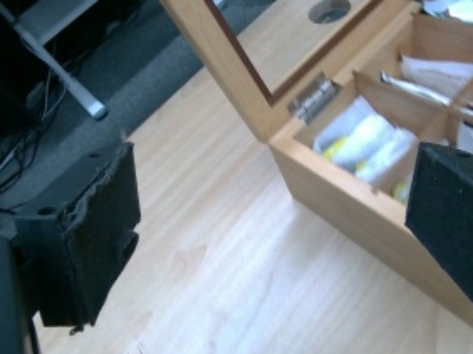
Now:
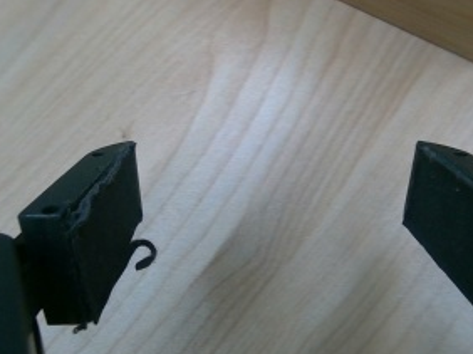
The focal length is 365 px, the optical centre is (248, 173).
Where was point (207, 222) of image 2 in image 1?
out of view
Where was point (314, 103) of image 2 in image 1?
out of view
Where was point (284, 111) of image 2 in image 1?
out of view
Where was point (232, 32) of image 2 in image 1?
out of view
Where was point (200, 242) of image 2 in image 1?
out of view
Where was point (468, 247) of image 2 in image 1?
on the gripper
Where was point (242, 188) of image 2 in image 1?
out of view
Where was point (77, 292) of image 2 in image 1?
on the gripper
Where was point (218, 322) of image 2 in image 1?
out of view
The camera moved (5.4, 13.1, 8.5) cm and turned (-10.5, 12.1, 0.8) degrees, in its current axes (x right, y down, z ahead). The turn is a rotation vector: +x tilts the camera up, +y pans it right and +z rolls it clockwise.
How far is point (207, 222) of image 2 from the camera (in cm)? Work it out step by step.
Match in image 1: out of view, so can't triangulate
Depth by eye ~ 13.1 cm
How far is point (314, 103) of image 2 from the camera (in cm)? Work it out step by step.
Match in image 1: out of view, so can't triangulate
Depth by eye ~ 14.3 cm
